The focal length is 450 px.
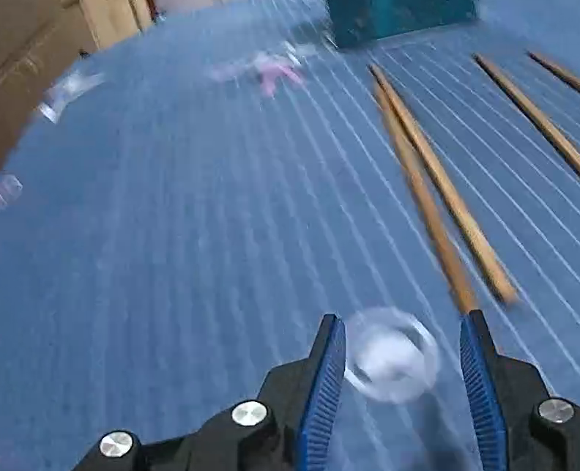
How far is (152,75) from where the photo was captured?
1.527 ft

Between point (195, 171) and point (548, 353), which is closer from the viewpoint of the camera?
point (548, 353)

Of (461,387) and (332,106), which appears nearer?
(461,387)

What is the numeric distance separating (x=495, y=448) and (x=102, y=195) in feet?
1.00

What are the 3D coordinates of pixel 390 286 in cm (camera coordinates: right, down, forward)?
(4.3, 2.2, 18.8)

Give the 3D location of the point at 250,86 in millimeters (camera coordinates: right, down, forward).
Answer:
(-37, -124, 367)

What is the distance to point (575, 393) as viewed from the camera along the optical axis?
128 millimetres

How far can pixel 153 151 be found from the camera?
0.33m

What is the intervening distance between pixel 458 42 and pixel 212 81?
0.22m

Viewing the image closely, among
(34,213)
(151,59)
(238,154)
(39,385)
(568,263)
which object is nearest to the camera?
(568,263)

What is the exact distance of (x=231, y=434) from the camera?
7.5 centimetres

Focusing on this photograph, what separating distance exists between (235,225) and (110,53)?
523 mm

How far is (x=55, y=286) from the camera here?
10.00 inches

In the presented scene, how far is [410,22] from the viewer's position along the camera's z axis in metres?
0.36

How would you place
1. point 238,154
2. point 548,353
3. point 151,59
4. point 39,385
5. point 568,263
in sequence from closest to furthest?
point 548,353, point 568,263, point 39,385, point 238,154, point 151,59

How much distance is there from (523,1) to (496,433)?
493 mm

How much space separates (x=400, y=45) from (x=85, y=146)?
11.81 inches

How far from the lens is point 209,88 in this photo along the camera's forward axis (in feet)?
1.28

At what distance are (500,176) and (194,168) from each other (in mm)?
194

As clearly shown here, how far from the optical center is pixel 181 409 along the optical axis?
0.17 metres

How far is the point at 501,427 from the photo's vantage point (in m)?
0.07

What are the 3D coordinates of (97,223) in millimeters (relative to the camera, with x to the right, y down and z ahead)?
(-132, -7, 286)

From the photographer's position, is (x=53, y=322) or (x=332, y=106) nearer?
(x=53, y=322)
